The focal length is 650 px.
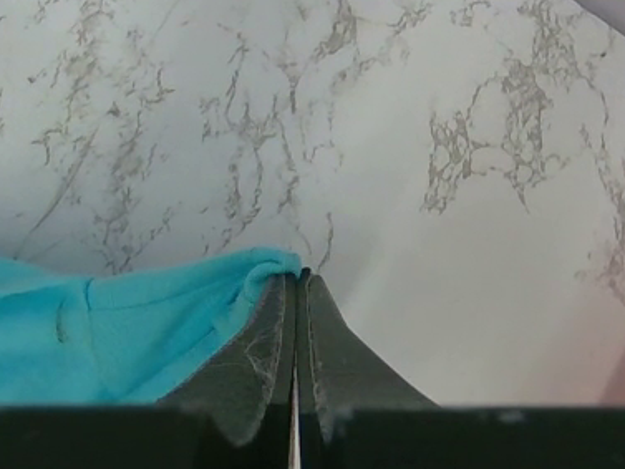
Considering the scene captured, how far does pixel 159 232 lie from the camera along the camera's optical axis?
28.6cm

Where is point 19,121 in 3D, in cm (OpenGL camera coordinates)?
(-12.6, 4.9, -27.4)

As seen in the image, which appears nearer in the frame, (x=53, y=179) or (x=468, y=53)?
(x=53, y=179)

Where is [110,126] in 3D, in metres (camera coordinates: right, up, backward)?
(-0.089, 0.048, -0.282)

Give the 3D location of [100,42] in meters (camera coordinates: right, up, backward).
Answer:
(-0.094, 0.085, -0.281)

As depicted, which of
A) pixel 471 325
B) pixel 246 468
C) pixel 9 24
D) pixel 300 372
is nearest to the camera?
pixel 246 468

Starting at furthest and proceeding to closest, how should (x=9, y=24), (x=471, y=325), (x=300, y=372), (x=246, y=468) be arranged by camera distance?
(x=471, y=325)
(x=9, y=24)
(x=300, y=372)
(x=246, y=468)

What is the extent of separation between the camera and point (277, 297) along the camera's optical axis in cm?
12.7

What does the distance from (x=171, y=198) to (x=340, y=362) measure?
0.681 ft

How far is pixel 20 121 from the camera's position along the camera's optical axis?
27.4 cm

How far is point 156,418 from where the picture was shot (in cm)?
3.4

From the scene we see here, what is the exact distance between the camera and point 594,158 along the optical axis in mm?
333

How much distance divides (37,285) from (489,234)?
206 mm

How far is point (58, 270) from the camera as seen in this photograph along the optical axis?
276 millimetres

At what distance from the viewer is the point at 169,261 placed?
0.942 ft

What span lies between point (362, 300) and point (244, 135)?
9.4 cm

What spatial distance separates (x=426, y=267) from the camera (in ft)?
1.023

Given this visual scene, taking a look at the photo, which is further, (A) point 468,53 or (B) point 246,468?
(A) point 468,53

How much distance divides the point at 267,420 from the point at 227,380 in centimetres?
1.7

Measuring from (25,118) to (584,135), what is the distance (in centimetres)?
27.0

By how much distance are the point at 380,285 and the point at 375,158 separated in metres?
0.060

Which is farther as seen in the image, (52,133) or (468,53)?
(468,53)

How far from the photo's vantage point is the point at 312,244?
0.985 feet
